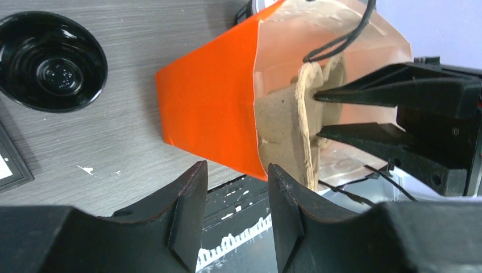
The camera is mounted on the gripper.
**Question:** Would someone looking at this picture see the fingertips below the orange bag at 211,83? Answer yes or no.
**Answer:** Yes.

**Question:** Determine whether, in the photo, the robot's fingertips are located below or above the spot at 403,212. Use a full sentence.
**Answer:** In the photo, the robot's fingertips are above the spot at 403,212.

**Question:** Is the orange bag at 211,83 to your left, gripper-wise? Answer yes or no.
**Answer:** yes

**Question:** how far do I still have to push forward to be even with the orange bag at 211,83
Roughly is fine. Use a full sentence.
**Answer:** The axial distance from the jaws to the orange bag at 211,83 is 0.10 m.

